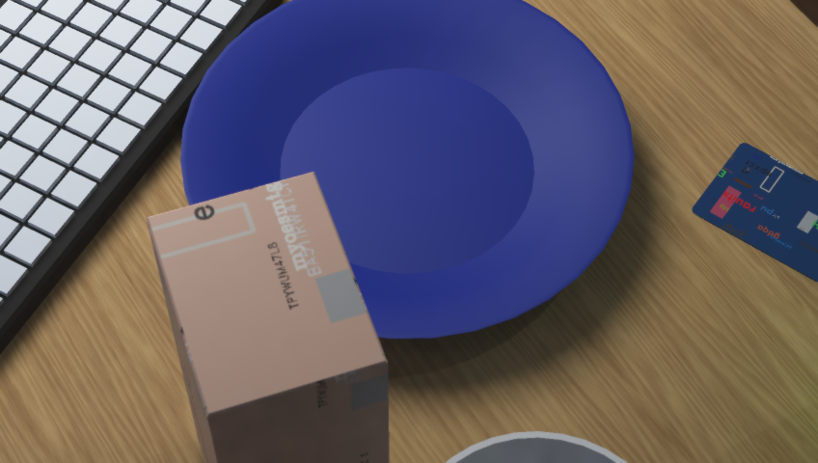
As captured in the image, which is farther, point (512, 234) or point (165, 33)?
point (165, 33)

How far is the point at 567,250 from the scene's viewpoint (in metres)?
0.764

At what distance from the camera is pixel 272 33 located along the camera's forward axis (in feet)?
2.742

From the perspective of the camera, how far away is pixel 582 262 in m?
0.753

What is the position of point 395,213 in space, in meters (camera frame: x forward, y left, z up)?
(0.792, 0.006, 0.009)

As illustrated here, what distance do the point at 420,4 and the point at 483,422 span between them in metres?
0.241

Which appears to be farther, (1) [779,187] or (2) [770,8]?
(2) [770,8]

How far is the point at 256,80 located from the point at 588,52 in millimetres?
173

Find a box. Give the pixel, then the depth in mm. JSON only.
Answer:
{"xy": [272, 329], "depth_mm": 552}

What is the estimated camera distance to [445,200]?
0.797 m

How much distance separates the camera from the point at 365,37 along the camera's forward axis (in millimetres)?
847

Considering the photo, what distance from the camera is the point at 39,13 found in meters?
0.852

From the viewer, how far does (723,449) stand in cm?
72.6

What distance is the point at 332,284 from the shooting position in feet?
1.845

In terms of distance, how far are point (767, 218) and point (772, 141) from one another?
5.0cm

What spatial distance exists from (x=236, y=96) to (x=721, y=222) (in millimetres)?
253

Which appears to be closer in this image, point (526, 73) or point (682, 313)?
point (682, 313)

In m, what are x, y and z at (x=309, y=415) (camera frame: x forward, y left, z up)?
(0.557, 0.035, -0.064)
